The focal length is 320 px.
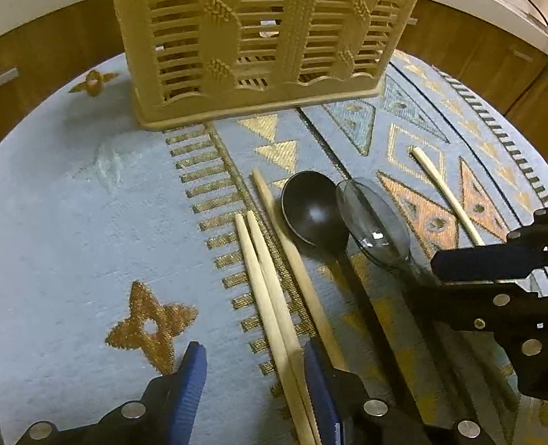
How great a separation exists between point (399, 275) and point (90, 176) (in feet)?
0.596

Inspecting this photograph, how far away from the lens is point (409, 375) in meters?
0.131

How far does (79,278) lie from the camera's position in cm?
13.5

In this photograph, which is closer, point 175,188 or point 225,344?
point 225,344

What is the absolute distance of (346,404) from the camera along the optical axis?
0.074 meters

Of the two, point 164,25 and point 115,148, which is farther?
point 115,148

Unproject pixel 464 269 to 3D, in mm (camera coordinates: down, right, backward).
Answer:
(20, 96, -138)

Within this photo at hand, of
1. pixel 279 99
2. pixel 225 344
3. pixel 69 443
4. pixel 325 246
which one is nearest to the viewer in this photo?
pixel 69 443

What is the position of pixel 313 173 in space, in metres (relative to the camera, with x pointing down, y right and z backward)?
(-0.026, 0.020, -0.162)

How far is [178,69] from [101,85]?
9.9cm

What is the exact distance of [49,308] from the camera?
125 mm

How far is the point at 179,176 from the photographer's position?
17.1cm

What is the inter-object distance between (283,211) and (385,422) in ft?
0.347

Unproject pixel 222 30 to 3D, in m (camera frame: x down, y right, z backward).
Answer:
(-0.102, -0.025, -0.145)

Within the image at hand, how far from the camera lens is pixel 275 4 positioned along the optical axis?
0.454ft

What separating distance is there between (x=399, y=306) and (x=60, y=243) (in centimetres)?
18.0

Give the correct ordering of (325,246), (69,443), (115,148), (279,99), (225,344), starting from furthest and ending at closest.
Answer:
(279,99) → (115,148) → (325,246) → (225,344) → (69,443)

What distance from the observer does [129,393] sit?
112 mm

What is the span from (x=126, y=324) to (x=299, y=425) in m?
0.089

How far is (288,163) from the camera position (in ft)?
0.603

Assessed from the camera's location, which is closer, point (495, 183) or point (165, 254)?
point (165, 254)

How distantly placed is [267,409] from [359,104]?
8.26 inches

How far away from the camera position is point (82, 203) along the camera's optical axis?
156 mm
